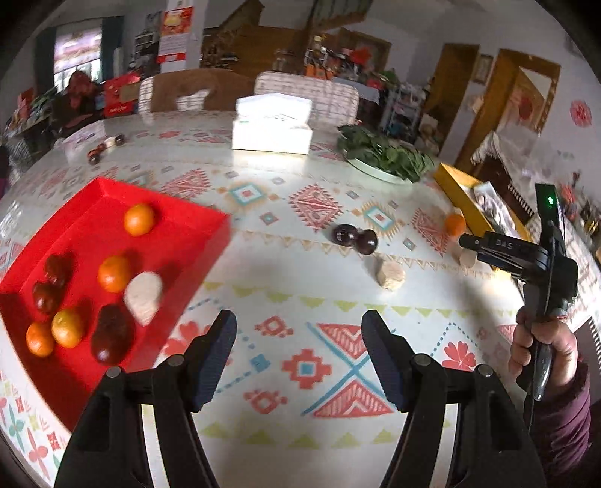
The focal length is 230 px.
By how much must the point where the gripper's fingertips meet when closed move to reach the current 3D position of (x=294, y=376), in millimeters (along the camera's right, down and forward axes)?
(-4, 56, 22)

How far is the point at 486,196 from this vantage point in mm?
423

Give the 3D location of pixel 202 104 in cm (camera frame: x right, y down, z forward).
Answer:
(-36.8, -56.3, 68.8)

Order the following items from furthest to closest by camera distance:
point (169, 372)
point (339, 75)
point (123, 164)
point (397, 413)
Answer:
1. point (339, 75)
2. point (123, 164)
3. point (397, 413)
4. point (169, 372)

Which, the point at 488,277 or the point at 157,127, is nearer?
the point at 488,277

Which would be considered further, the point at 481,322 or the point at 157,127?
the point at 157,127

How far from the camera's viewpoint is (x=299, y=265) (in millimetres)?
225

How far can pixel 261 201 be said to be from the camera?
0.284 m

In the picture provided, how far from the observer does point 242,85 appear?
0.685 m

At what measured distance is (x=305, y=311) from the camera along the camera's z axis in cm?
19.3

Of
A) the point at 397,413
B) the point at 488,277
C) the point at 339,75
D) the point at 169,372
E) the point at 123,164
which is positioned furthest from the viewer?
the point at 339,75

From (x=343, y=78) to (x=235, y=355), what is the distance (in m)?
2.990

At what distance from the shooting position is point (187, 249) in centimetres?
20.9

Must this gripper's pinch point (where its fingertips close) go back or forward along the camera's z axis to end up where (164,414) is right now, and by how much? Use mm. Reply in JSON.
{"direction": "back", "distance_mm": 85}

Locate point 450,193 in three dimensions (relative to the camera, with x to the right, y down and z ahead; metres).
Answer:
(0.329, -0.130, 0.417)

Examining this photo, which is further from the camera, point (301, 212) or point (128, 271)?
point (301, 212)

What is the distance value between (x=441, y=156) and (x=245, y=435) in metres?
3.440

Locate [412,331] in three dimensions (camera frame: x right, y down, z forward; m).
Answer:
(0.108, 0.075, 0.194)

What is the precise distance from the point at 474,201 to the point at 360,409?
1.855 feet

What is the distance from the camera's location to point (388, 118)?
320.9cm

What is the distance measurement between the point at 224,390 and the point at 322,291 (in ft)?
0.396

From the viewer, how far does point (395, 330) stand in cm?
19.2

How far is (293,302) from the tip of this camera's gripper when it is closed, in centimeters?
6.6

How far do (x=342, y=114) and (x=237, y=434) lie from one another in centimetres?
97.4

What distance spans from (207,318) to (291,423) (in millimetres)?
104

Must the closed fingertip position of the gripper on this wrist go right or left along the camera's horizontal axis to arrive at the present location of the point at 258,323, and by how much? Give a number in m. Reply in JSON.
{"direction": "left", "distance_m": 0.033}

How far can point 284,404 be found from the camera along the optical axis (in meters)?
0.137
